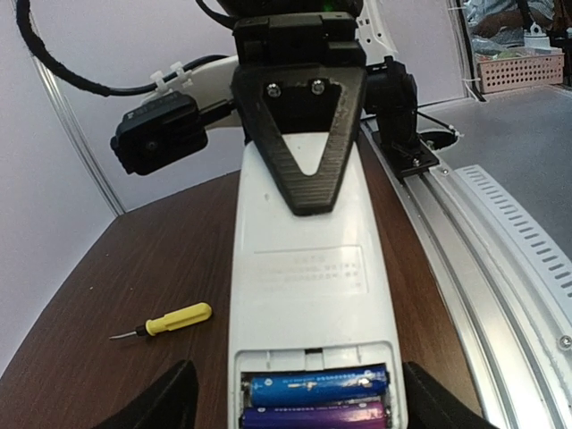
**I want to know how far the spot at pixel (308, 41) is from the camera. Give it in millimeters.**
The spot at pixel (308, 41) has a depth from the camera of 125 mm.

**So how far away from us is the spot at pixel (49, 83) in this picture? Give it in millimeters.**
Seen from the camera, the spot at pixel (49, 83) lies at a depth of 593 mm.

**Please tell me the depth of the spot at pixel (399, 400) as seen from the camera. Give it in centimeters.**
Relative to the camera, the spot at pixel (399, 400) sits at a depth of 7.3 cm.

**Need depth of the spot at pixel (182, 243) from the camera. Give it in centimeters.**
From the viewpoint of this photo, the spot at pixel (182, 243) is 47.3 cm away.

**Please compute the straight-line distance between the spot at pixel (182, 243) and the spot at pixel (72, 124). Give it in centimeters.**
The vector from the spot at pixel (182, 243) to the spot at pixel (72, 124) has a length of 57.7 cm.

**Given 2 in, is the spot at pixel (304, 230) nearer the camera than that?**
No.

